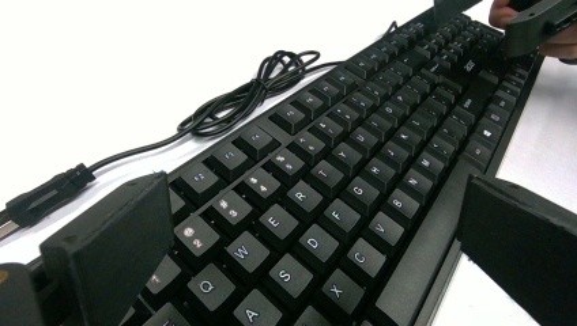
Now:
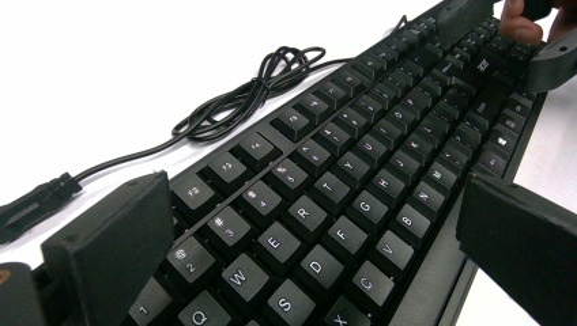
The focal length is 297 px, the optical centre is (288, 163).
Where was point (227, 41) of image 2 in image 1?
[228, 47]
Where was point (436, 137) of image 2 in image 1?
[424, 130]
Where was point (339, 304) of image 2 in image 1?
[335, 276]
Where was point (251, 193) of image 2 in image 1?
[252, 179]
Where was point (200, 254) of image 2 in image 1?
[206, 232]
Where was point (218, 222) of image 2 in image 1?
[222, 204]
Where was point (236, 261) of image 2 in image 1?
[239, 238]
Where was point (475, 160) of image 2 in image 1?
[462, 150]
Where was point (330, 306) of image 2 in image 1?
[326, 277]
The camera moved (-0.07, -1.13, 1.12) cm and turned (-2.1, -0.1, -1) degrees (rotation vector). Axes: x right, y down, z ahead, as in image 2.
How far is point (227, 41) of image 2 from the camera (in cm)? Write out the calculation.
Same point in image 1: (228, 47)
Lens distortion: small
With the camera's turn undone = (228, 47) rotated by (2.1, 0.1, 1) degrees = (230, 33)
Parallax in y = 33 - 41 = -8 px, too small to triangulate
Depth by eye: about 23.8 cm
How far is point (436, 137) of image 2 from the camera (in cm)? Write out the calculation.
Same point in image 1: (424, 130)
Lens distortion: small
With the camera's turn undone = (424, 130) rotated by (2.1, 0.1, 1) degrees = (426, 121)
Parallax in y = 121 - 137 = -16 px
Pixels from centre = 121 - 163 = -42 px
Depth = (focal length * move down - pixels from centre * move ahead) / parallax = (297 * (-1.13) - (-42) * 1.12) / (-16) = (-335.61 - (-47.04)) / (-16) = -288.57 / (-16) = 18.0 cm
